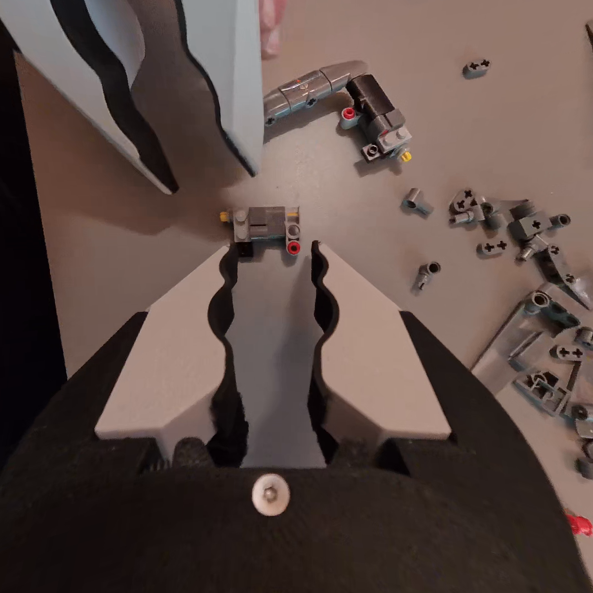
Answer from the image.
[INFO] measured distance the surface at [197, 228] to the surface at [241, 93]: 7.1 cm
[INFO] camera depth of the surface at [543, 1]: 19.5 cm
[INFO] the surface at [457, 381] → the surface at [472, 254] length: 12.1 cm
[INFO] the surface at [396, 177] range from camera: 17.2 cm
[INFO] the surface at [532, 407] distance from lens: 17.3 cm
[INFO] the surface at [241, 93] vs the surface at [472, 254] farther: the surface at [472, 254]
[INFO] real distance the surface at [532, 407] to the surface at [396, 177]: 13.7 cm
[INFO] the surface at [197, 228] camera range: 15.4 cm
